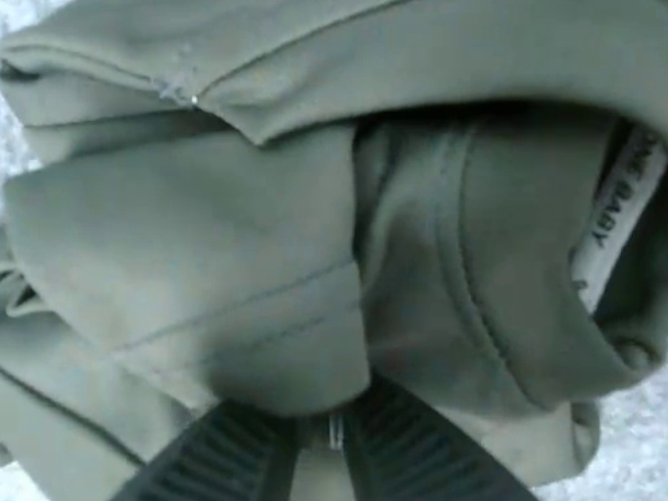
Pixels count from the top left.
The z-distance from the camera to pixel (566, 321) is 5.2 inches.
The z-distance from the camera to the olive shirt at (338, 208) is 4.8 inches.
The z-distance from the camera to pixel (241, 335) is 4.9 inches.
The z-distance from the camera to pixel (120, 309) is 4.8 inches.
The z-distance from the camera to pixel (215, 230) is 4.8 inches.
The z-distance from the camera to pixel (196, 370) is 4.9 inches.
